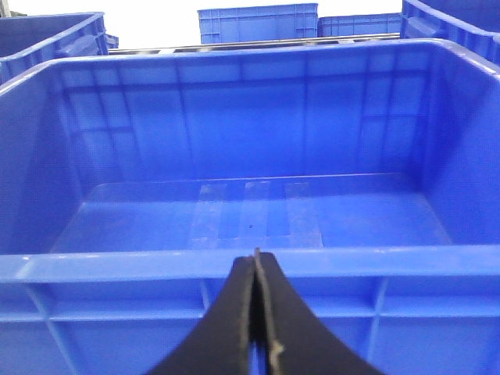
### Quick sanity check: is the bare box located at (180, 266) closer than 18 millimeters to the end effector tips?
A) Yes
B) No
B)

